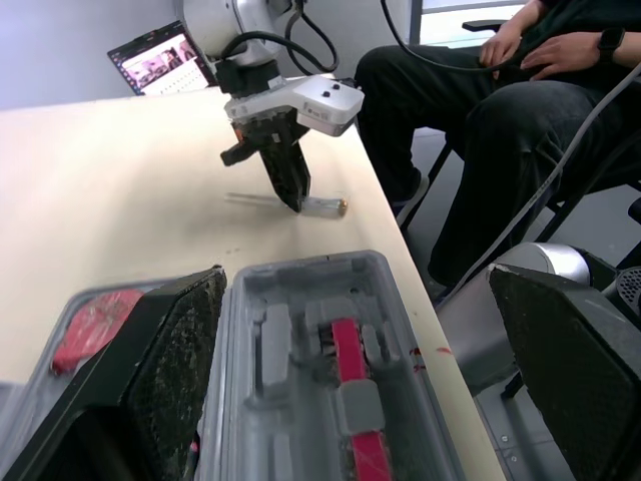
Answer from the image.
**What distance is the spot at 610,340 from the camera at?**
2.5 inches.

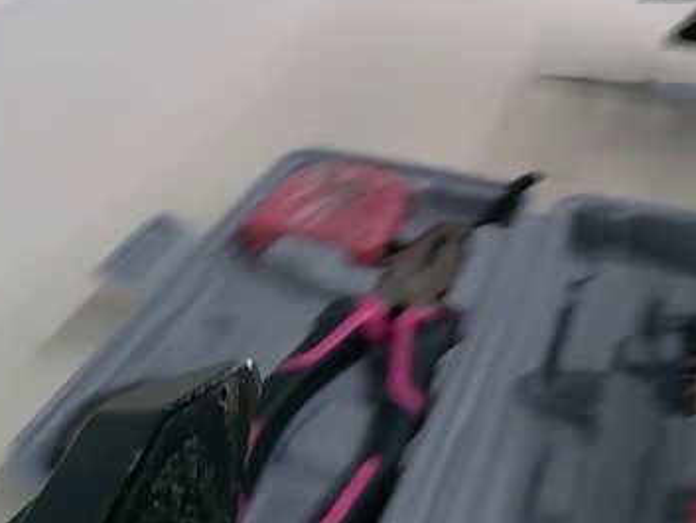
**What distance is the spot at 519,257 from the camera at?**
11.4 inches.

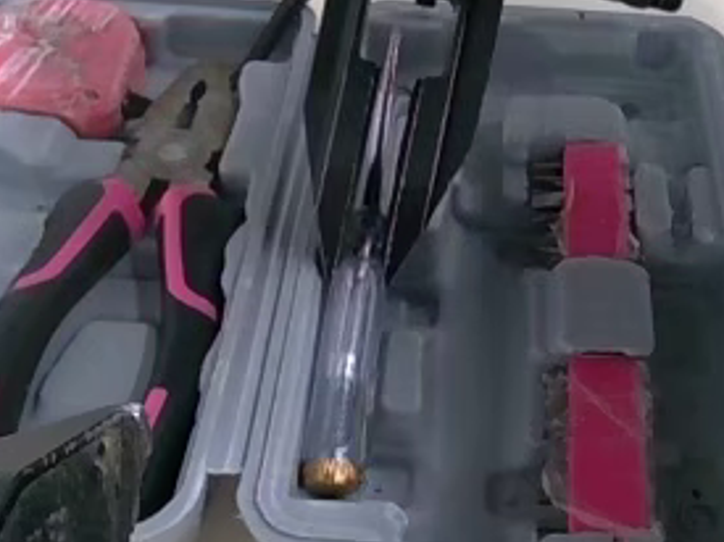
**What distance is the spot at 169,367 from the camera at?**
9.0 inches.

